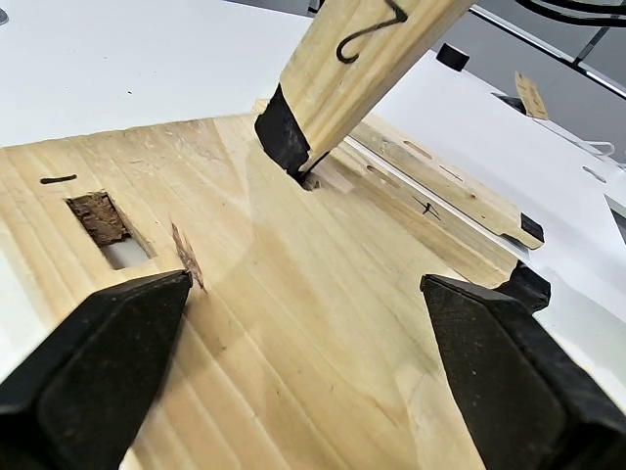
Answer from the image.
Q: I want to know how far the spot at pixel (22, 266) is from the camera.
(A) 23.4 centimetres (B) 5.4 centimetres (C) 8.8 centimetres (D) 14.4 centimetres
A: (C) 8.8 centimetres
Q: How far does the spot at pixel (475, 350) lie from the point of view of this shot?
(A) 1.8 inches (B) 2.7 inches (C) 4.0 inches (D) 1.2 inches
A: (B) 2.7 inches
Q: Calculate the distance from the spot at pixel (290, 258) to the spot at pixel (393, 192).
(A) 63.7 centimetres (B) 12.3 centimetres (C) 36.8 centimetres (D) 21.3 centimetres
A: (B) 12.3 centimetres
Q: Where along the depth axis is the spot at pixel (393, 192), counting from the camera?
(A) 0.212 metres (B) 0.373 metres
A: (A) 0.212 metres
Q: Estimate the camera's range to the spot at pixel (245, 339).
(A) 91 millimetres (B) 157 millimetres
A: (A) 91 millimetres
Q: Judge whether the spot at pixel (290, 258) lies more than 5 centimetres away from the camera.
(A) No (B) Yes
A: (B) Yes
